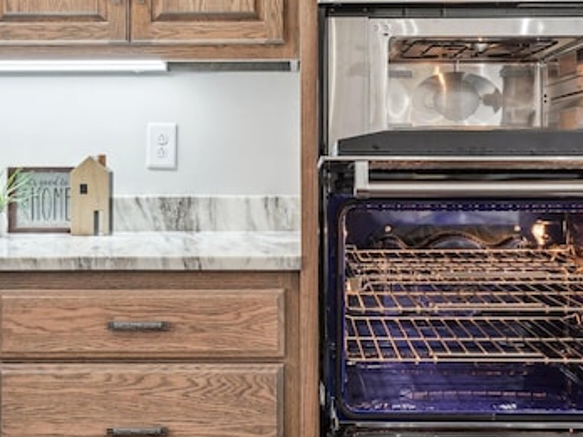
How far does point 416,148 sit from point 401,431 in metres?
0.57

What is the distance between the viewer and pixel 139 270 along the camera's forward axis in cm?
161

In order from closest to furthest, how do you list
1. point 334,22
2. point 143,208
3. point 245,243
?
point 334,22
point 245,243
point 143,208

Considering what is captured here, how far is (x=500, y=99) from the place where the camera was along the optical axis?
5.47 feet

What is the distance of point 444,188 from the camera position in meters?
1.36

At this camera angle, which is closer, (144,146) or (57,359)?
(57,359)

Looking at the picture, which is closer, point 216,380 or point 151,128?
point 216,380

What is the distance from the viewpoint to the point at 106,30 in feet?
6.28

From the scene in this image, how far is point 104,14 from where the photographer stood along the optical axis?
1909mm

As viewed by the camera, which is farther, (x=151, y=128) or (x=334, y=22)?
(x=151, y=128)

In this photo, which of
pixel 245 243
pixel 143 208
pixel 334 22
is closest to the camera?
pixel 334 22

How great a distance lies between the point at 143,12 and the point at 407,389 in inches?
44.1

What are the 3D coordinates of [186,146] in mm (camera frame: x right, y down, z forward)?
(-314, -218, 2271)

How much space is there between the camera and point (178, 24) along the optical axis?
6.22 ft

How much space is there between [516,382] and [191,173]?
1122mm

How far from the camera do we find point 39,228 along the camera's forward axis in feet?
7.17

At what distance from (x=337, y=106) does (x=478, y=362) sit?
24.7 inches

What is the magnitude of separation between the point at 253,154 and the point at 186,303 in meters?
0.76

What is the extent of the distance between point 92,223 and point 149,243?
315 mm

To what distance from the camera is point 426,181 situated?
142cm

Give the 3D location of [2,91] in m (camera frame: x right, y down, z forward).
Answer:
(-0.86, -0.38, 2.28)

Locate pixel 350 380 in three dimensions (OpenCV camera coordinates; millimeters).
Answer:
(133, 359, 1689)

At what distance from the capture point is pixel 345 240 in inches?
63.3
